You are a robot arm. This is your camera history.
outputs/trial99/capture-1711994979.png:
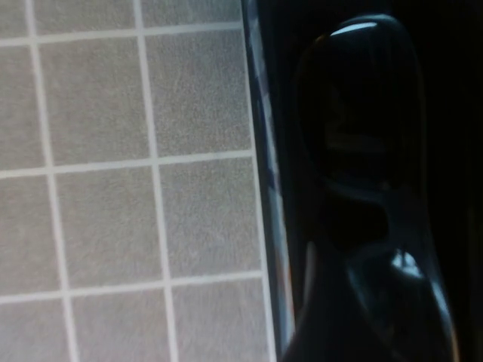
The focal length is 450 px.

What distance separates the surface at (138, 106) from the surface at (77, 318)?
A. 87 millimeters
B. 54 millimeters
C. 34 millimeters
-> A
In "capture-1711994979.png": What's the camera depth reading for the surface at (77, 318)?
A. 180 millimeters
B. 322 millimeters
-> A
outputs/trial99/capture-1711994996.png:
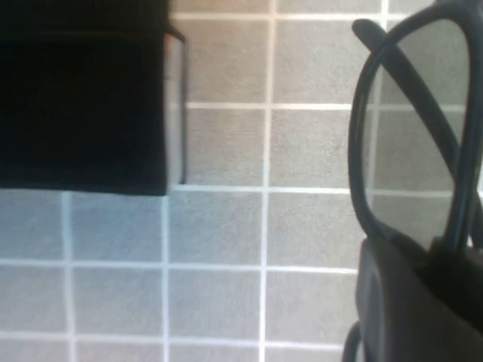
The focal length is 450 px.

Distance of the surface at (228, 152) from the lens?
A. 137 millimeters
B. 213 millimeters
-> B
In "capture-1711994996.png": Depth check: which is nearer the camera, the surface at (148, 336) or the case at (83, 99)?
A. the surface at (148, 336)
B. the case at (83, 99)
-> B
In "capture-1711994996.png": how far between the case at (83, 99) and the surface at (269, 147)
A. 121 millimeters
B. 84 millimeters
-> B
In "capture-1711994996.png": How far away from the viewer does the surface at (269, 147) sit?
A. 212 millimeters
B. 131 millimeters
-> A
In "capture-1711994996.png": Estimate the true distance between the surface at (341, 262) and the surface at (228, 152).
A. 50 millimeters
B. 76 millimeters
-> B
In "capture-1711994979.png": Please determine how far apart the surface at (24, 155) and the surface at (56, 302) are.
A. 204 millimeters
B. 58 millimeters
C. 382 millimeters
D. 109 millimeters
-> B
